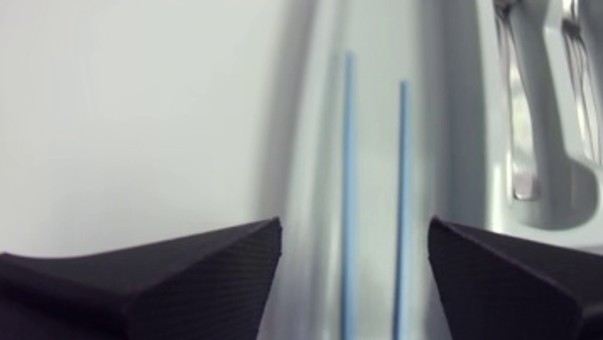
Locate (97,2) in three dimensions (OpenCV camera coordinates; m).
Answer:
(-0.166, -0.123, 0.251)

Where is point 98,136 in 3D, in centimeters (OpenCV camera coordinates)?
(-12.8, -1.7, 21.6)

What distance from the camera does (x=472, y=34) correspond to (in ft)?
0.586

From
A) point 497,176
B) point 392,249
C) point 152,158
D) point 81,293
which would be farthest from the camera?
point 152,158

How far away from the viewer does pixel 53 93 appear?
228 millimetres

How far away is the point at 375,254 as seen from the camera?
189 mm

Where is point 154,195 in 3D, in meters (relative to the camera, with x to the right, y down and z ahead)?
(-0.082, 0.015, 0.204)

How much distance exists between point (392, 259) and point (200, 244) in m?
0.125

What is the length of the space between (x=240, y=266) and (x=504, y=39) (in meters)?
0.224

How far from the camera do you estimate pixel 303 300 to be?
14.6cm

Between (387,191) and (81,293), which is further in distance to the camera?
(387,191)

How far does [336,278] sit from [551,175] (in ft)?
0.440

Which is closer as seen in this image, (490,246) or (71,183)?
(490,246)

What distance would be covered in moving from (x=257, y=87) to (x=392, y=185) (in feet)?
0.315

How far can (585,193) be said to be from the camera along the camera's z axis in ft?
0.511

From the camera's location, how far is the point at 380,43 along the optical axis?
226 mm

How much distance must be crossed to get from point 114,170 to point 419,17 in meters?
0.216

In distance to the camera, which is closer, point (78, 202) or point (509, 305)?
point (509, 305)

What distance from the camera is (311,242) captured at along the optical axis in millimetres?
151

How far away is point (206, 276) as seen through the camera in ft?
0.254

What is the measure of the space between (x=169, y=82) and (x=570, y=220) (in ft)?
0.787

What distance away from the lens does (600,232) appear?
140mm

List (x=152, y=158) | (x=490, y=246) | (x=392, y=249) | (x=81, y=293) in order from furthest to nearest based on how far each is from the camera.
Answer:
(x=152, y=158) → (x=392, y=249) → (x=490, y=246) → (x=81, y=293)
